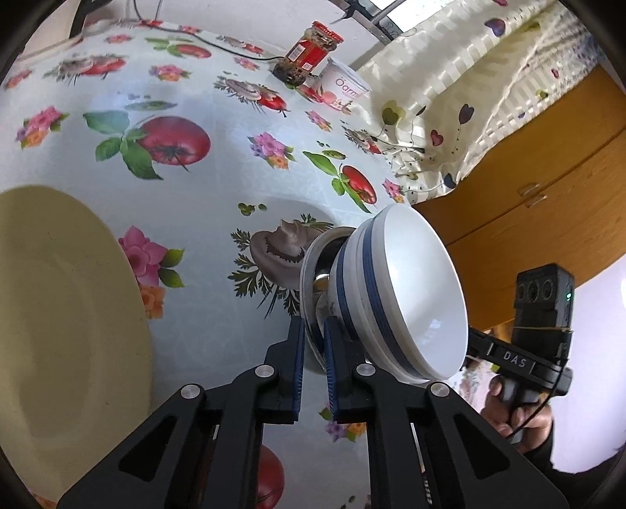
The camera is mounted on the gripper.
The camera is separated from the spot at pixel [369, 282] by 104 millimetres.
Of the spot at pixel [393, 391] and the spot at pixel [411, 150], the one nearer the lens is the spot at pixel [393, 391].
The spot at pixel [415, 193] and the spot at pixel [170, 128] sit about 598 millimetres from each other.
